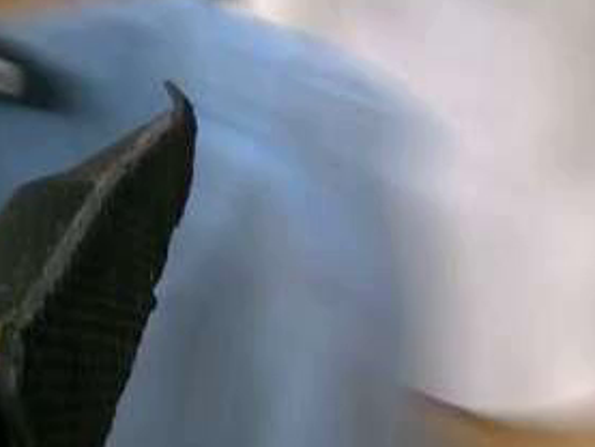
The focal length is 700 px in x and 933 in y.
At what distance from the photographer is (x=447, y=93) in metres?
0.469

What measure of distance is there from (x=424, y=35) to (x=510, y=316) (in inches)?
7.09

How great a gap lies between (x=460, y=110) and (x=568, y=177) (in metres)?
0.082

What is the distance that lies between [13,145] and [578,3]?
313 millimetres

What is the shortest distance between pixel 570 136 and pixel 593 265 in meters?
0.083

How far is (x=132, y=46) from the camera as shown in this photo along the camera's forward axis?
12.42 inches

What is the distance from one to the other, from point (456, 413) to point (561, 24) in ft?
0.940

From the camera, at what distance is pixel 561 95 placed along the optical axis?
1.406 feet

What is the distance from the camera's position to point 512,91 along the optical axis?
0.440 m

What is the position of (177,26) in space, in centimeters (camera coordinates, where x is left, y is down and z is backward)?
(5.1, -6.4, -30.6)

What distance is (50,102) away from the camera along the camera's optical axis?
12.59 inches

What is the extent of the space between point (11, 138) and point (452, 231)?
0.312 meters

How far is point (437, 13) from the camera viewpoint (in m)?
0.445

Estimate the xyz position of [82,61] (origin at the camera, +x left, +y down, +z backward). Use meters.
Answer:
(0.092, -0.054, -0.318)

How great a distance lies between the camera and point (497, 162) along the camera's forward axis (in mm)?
469

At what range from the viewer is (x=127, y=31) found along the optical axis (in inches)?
12.36

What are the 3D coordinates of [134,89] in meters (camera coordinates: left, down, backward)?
(0.071, -0.045, -0.320)

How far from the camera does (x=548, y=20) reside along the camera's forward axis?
40.8 centimetres
